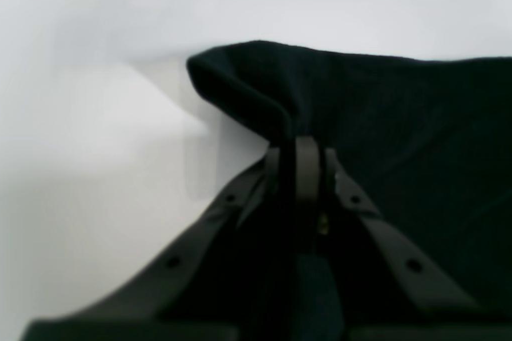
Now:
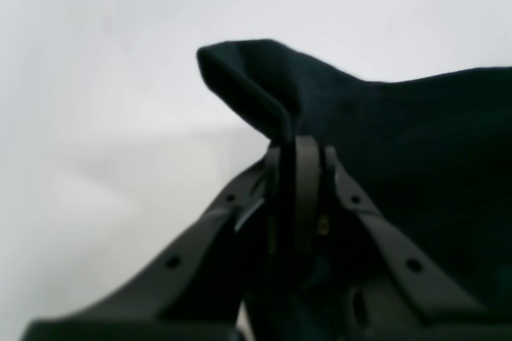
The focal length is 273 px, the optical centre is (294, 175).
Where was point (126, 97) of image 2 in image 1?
[112, 50]
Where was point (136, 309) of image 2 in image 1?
on the gripper
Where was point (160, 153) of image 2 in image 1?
[149, 176]
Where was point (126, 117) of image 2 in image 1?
[104, 87]
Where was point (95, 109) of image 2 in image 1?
[50, 50]
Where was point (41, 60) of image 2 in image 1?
out of view
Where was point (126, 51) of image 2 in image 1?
out of view
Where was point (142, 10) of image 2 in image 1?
out of view
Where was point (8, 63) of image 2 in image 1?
out of view
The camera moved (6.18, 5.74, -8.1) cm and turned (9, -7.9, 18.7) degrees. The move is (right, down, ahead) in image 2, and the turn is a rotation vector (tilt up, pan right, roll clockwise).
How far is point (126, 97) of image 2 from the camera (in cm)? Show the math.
Match in image 1: (112, 50)
Lens distortion: small
With the camera's turn undone = (112, 50) rotated by (-9, 7.9, -18.7) degrees = (148, 156)
Disparity in y = 156 − 97 = 59 px
Pixels from centre = 156 − 175 = -19 px
Depth = (focal length × move down − pixels from centre × move ahead) / disparity = (273 × 5.74 − (-19) × (-8.1)) / 59 = (1567.02 − 153.9) / 59 = 1413.12 / 59 = 24.0 cm
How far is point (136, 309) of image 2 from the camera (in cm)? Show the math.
Match in image 1: it moves with the camera, so can't triangulate
Estimated depth ≈ 5.0 cm
